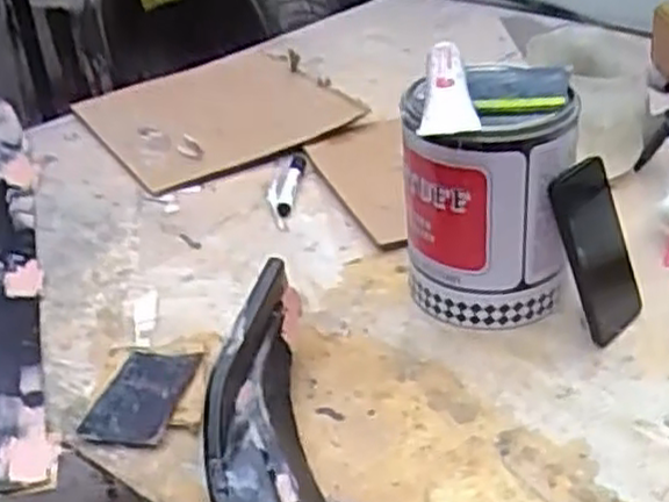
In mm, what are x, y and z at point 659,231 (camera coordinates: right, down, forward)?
(356, -21, 901)

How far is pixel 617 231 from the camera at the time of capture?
3.019 ft

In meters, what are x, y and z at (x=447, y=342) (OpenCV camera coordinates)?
(0.107, 0.086, 0.798)

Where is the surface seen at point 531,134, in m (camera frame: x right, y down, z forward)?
(0.169, -0.101, 0.718)

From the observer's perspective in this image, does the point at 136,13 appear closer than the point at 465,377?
No

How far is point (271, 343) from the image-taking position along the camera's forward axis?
2.457ft

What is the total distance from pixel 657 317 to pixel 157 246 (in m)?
0.56

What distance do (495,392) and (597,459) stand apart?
110 mm

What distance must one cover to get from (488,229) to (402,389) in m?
0.16

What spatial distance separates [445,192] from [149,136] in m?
0.57

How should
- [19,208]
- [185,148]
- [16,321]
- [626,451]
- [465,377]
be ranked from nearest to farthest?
[626,451] < [465,377] < [16,321] < [19,208] < [185,148]

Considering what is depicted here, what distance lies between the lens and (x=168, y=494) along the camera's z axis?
679 millimetres

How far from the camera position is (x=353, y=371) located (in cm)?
78.3

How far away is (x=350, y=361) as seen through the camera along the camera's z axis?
2.626ft

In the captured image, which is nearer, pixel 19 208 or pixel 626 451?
pixel 626 451

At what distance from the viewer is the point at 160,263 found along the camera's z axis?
0.98m

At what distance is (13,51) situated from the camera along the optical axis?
2629 millimetres

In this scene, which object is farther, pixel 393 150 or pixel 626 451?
pixel 393 150

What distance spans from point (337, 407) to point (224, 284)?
0.789ft

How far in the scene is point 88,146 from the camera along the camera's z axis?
4.004ft

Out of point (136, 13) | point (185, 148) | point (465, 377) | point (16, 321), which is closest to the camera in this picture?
point (465, 377)

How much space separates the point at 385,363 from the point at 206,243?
0.29 m

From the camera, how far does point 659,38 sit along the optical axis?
1321mm
